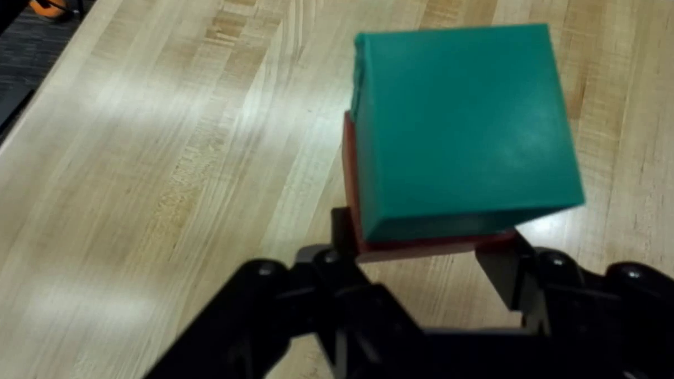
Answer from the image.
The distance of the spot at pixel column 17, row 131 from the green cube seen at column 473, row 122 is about 338 millimetres.
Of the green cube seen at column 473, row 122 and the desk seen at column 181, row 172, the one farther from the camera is the desk.
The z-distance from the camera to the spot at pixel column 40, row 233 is 277 millimetres.
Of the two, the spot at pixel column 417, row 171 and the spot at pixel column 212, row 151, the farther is the spot at pixel column 212, row 151.
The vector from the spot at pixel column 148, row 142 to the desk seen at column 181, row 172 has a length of 35 millimetres.
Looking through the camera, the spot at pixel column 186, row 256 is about 270 millimetres away.
